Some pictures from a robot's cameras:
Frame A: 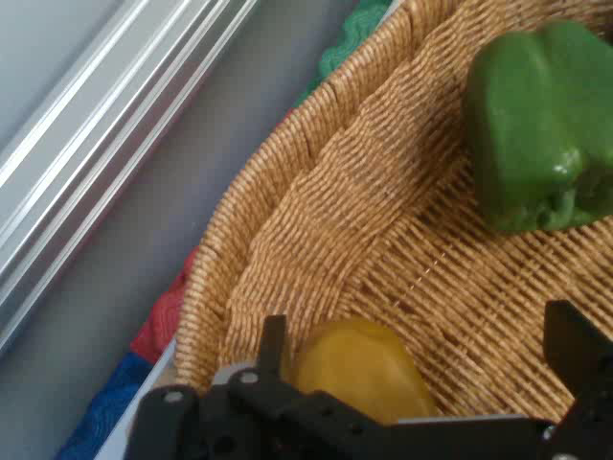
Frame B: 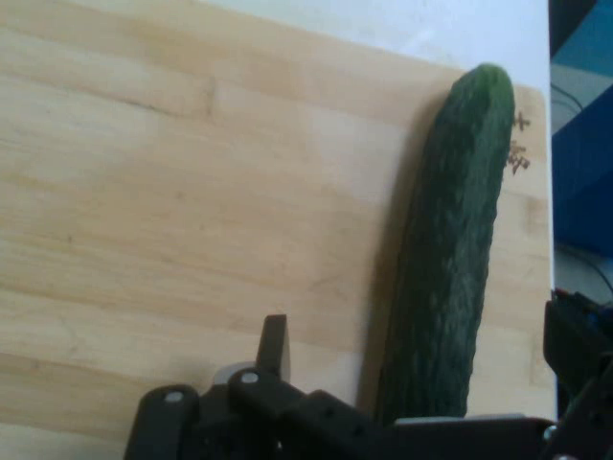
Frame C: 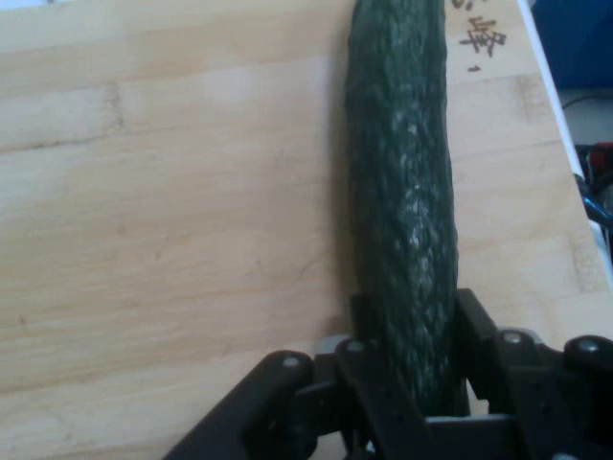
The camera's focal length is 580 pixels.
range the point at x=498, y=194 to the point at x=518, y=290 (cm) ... 4.0
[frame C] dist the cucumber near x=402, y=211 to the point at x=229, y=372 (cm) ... 8.9
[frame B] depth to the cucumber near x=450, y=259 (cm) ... 23.7
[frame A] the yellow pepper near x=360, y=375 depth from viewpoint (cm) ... 19.6
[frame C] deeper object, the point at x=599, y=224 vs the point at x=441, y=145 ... point at x=599, y=224
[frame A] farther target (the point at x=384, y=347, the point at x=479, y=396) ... point at x=479, y=396
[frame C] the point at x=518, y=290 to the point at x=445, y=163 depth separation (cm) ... 3.4
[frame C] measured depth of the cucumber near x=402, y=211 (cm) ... 17.7
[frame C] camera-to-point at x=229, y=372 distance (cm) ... 21.3
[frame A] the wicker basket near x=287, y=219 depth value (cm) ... 24.4
